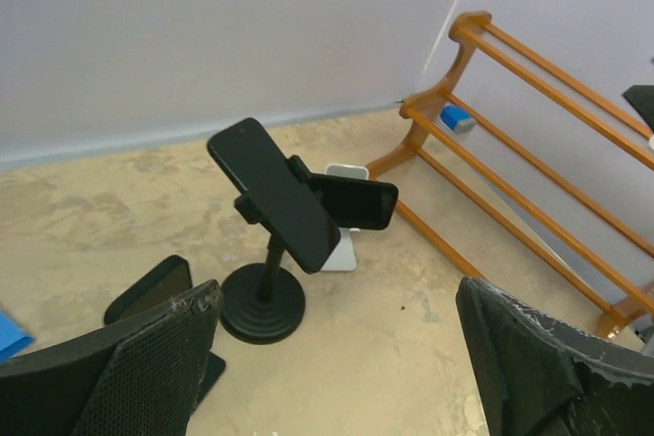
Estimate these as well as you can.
Answer left or right: which side of the hand is the white stand seen at 341,262 on in the photo?
Answer:
Left
How should the white stand seen at 341,262 be displaced, using the camera's left/right, up/down and forward/back directions, so that it sits where the black phone seen at 357,200 is?
Answer:
3 centimeters to the right / 9 centimeters up / 2 centimeters back
